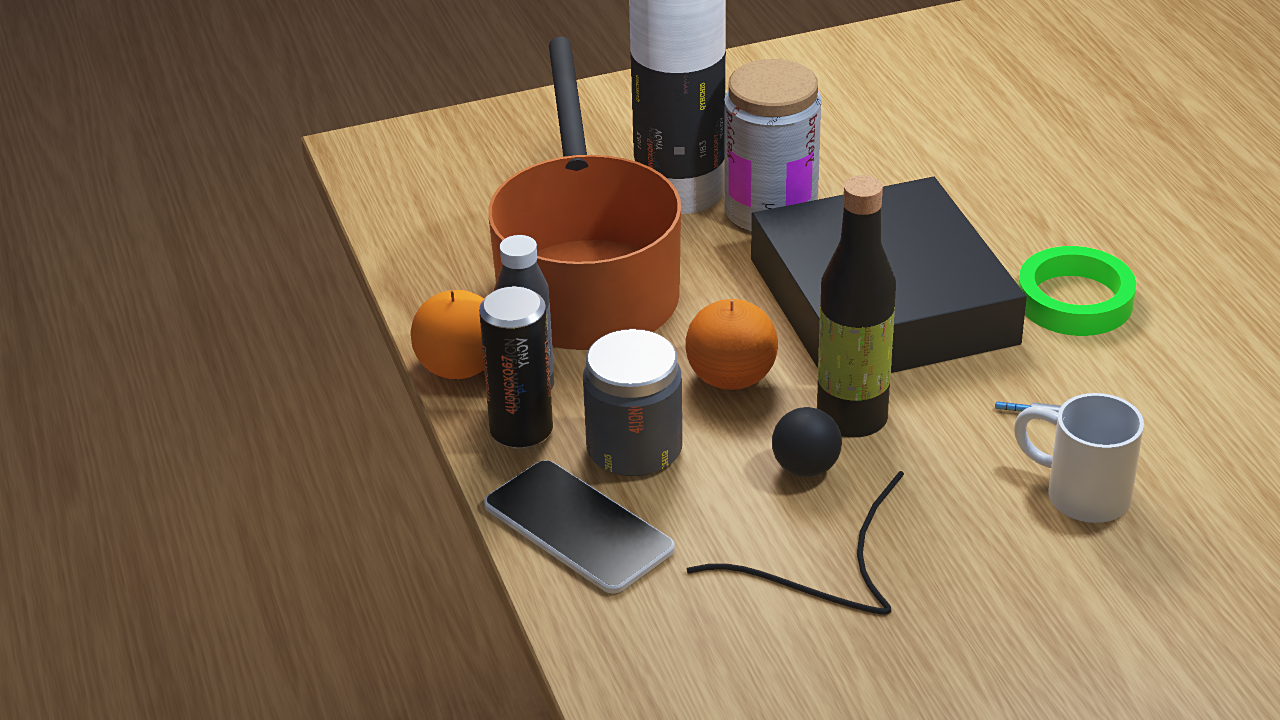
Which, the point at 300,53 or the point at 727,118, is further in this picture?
the point at 300,53

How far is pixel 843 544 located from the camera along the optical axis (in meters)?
1.697

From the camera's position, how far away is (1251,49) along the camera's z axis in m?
2.274

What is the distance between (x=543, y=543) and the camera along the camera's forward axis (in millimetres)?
1695

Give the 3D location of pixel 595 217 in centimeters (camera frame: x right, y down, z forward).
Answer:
(-4.1, -13.2, 200.8)

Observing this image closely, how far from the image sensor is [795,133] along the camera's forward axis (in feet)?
6.423

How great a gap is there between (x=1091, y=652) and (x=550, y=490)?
44.4 centimetres

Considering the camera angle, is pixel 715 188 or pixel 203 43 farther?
pixel 203 43

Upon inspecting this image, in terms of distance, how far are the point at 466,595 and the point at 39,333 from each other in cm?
93.6

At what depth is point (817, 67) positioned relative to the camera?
2266 millimetres

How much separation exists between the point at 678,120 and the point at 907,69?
1.209 feet

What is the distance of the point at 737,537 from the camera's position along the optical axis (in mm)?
1706

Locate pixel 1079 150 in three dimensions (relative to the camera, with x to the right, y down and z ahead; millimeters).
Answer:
(433, -206, 2130)

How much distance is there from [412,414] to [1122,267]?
1.527m

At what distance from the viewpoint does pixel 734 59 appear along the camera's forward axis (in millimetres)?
2283

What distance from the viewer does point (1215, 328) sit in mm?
1902

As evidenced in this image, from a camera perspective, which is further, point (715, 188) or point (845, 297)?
point (715, 188)
